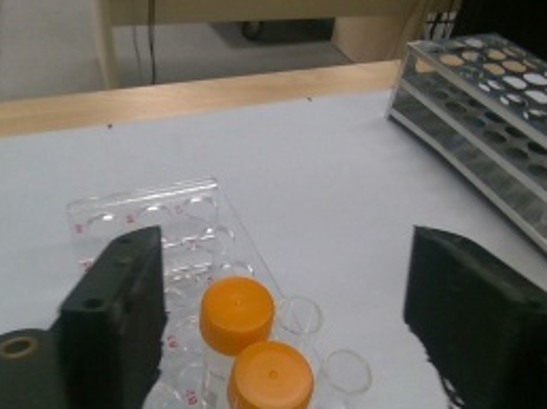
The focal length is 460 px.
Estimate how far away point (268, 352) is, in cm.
11.7
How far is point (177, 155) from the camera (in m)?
0.380
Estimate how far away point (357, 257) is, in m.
0.313
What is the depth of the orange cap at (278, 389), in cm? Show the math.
Physical size ≈ 1.9 cm
Opposite edges: (232, 374), (309, 400)
Size in pixels = √((309 - 232)² + (400 - 374)²) = 81 px
Depth = focal length · physical size / size in pixels = 460 · 1.9 / 81 = 10.8 cm
